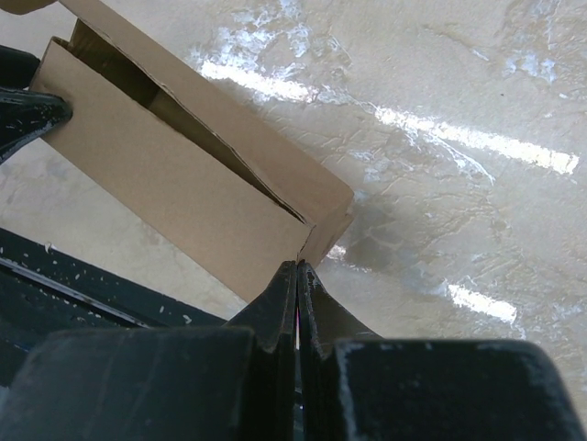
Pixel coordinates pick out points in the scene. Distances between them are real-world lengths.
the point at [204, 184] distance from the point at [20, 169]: 10 inches.
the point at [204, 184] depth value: 7 inches.
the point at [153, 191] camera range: 7 inches.
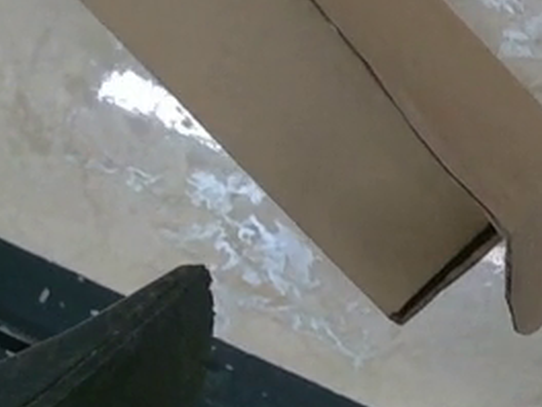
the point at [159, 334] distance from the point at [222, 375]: 8 inches.
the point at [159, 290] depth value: 5 inches.
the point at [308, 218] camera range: 8 inches.
